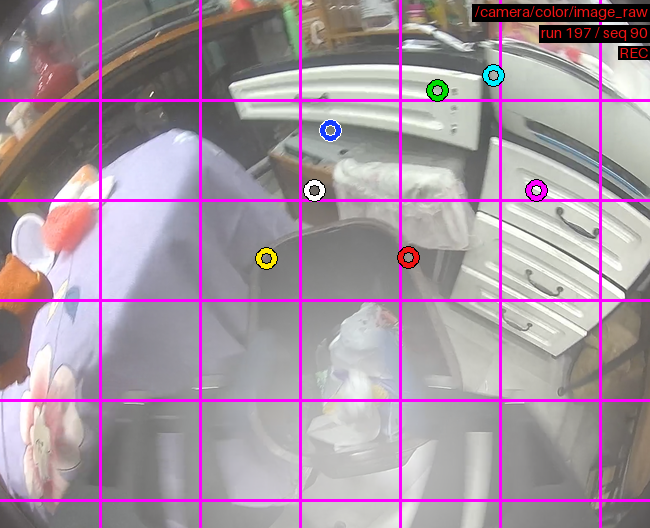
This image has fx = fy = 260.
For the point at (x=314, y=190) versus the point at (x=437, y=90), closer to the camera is the point at (x=437, y=90).
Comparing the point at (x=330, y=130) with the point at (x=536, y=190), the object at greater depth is the point at (x=330, y=130).
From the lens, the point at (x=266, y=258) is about 353 mm away.
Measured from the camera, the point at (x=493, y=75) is 250 mm away.
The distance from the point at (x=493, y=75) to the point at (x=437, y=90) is 118 mm.
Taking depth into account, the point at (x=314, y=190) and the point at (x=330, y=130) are 227 mm apart.
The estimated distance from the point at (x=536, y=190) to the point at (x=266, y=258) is 486 mm.
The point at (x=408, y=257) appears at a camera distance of 305 mm.
